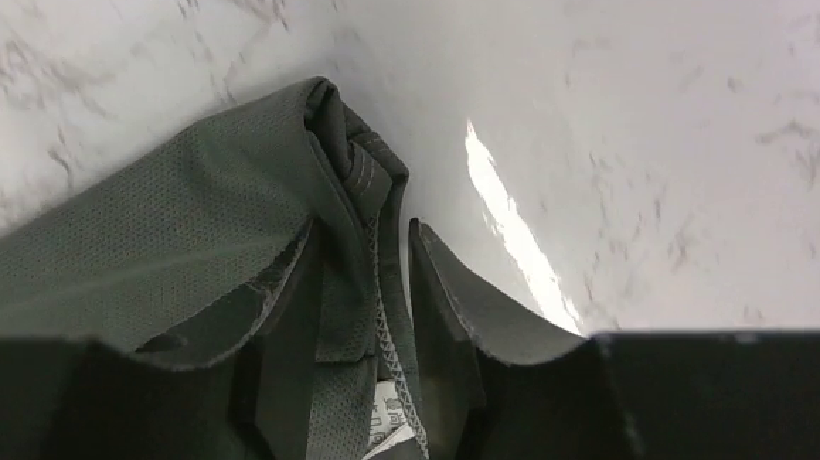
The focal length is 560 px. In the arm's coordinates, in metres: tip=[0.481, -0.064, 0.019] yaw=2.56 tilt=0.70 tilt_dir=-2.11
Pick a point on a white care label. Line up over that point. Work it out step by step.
White care label: pixel (391, 429)
Where the gripper would land: (364, 238)
Error right in the picture ~ 0.008 m
Error up in the picture ~ -0.059 m
Picture right, in the arm's axes = (cos(yaw), sin(yaw)) = (cos(2.56), sin(2.56)) = (-0.836, 0.549)
Picture up, in the arm's axes = (-sin(yaw), cos(yaw)) = (-0.549, -0.836)
Move = error right * picture right + error up * picture up = 0.008 * (-0.836, 0.549) + (-0.059) * (-0.549, -0.836) = (0.026, 0.054) m
Target = tip + move = (0.481, -0.064) + (0.026, 0.054) = (0.507, -0.010) m
Distance to move = sqrt(0.026**2 + 0.054**2) = 0.060 m
Lined up already (within 0.02 m)? 0.060 >= 0.02, so no
